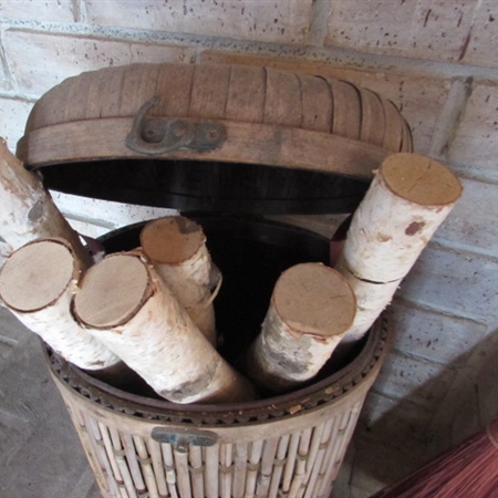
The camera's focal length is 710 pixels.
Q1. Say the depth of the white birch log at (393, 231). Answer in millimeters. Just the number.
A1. 604

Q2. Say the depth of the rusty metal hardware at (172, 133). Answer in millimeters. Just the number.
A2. 603

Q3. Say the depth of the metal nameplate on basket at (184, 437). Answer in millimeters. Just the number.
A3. 666

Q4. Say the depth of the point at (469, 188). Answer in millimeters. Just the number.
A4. 829

